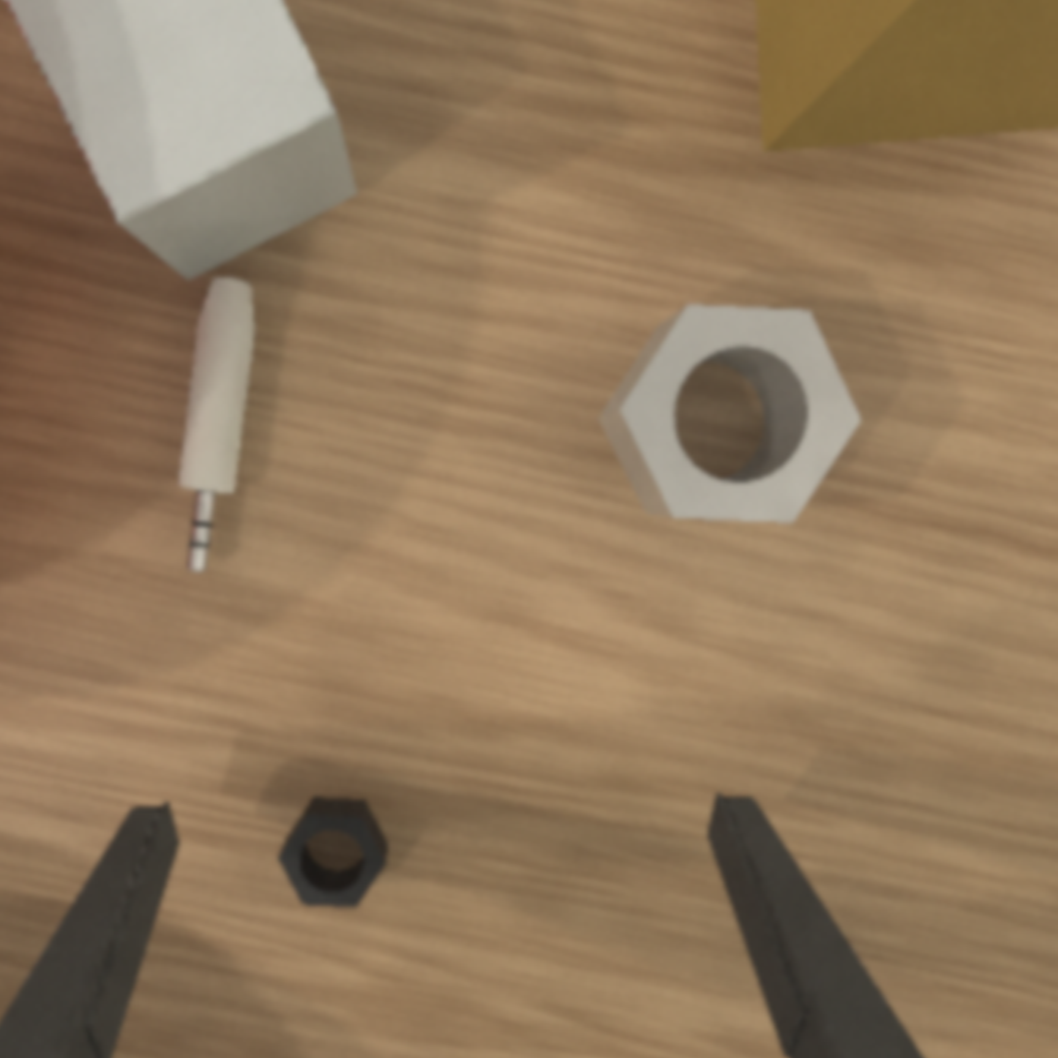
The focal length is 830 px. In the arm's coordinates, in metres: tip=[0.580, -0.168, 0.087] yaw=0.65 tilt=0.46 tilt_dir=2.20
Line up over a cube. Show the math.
Cube: pixel (187, 96)
Where the gripper would land: (442, 787)
Gap right in the image ≈ -0.031 m
Gap up in the image ≈ 0.105 m
Image right, in the arm's axes = (cos(yaw), sin(yaw)) = (cos(0.65), sin(0.65)) = (0.796, 0.605)
Image up, in the arm's axes = (-sin(yaw), cos(yaw)) = (-0.605, 0.796)
Move = gap right × image right + gap up × image up = -0.031 × (0.796, 0.605) + 0.105 × (-0.605, 0.796) = (-0.088, 0.065) m
Target = tip + move = (0.580, -0.168) + (-0.088, 0.065) = (0.492, -0.103) m
Distance to move = √((-0.088)² + 0.065²) = 0.109 m
Lined up already (within 0.02 m)? 0.109 ≥ 0.02, so no
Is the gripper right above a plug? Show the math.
Plug: pixel (216, 408)
Where the gripper would land: (442, 787)
Gap right in the image ≈ -0.035 m
Gap up in the image ≈ 0.067 m
Image right, in the arm's axes = (cos(yaw), sin(yaw)) = (cos(0.65), sin(0.65)) = (0.796, 0.605)
Image up, in the arm's axes = (-sin(yaw), cos(yaw)) = (-0.605, 0.796)
Move = gap right × image right + gap up × image up = -0.035 × (0.796, 0.605) + 0.067 × (-0.605, 0.796) = (-0.068, 0.032) m
Target = tip + move = (0.580, -0.168) + (-0.068, 0.032) = (0.512, -0.136) m
Distance to move = √((-0.068)² + 0.032²) = 0.075 m
Lined up (within 0.02 m)? 0.075 ≥ 0.02, so no
